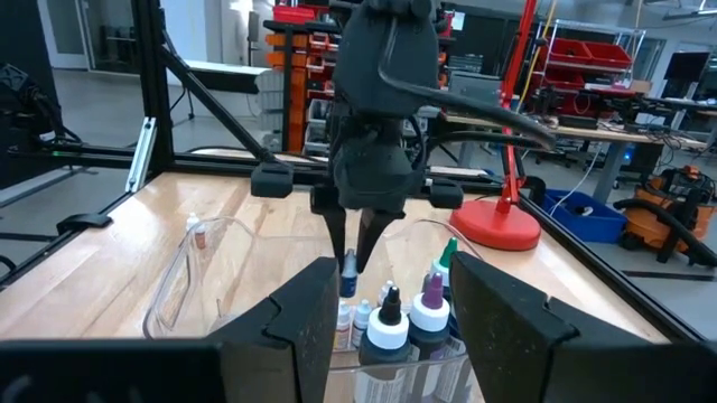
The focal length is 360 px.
### Which has the larger distance to the camera, the spot at (x=210, y=20) or the spot at (x=659, y=116)?
the spot at (x=210, y=20)

### For the spot at (x=680, y=91) and the spot at (x=691, y=41), whose distance to the camera is larger?
the spot at (x=691, y=41)

### Determine the additional camera distance of the spot at (x=275, y=68) over the spot at (x=517, y=240). Give it in m.
roughly 2.00 m

### what is distance of the spot at (x=464, y=333) to the camera
Give it in m.
roughly 0.09 m

